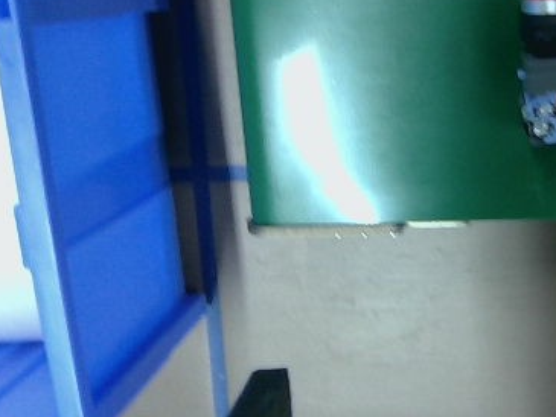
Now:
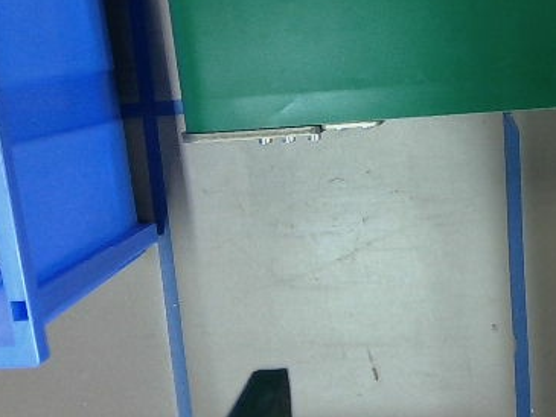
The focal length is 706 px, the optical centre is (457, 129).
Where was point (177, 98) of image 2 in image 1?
[232, 164]
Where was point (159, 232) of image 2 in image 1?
[208, 302]
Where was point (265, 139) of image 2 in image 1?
[338, 236]
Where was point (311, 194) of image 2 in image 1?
[374, 269]
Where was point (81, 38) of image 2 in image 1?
[134, 107]
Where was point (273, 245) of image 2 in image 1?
[331, 320]
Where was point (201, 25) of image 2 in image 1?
[274, 110]
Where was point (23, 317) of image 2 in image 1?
out of view
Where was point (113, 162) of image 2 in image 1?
[164, 233]
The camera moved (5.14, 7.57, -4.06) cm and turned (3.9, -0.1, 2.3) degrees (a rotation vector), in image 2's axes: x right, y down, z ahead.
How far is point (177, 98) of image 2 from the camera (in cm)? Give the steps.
In image 1: (232, 164)
Lens distortion: small
Corrected for the turn = (232, 164) rotated by (-3.9, 0.1, -2.3) degrees = (235, 221)
Shift in y = 221 - 98 = 123 px
Pixels from centre = 221 - 129 = 92 px
Depth = (focal length · move down - pixels from centre · move ahead) / shift = (706 · 7.57 - 92 · (-4.06)) / 123 = (5344.42 - (-373.52)) / 123 = 5717.94 / 123 = 46.5 cm
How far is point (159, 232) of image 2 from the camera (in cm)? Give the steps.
In image 1: (208, 302)
Lens distortion: small
Corrected for the turn = (208, 302) rotated by (-3.9, 0.1, -2.3) degrees = (213, 364)
Shift in y = 364 - 232 = 132 px
Pixels from centre = 364 - 129 = 235 px
Depth = (focal length · move down - pixels from centre · move ahead) / shift = (706 · 7.57 - 235 · (-4.06)) / 132 = (5344.42 - (-954.1)) / 132 = 6298.52 / 132 = 47.7 cm
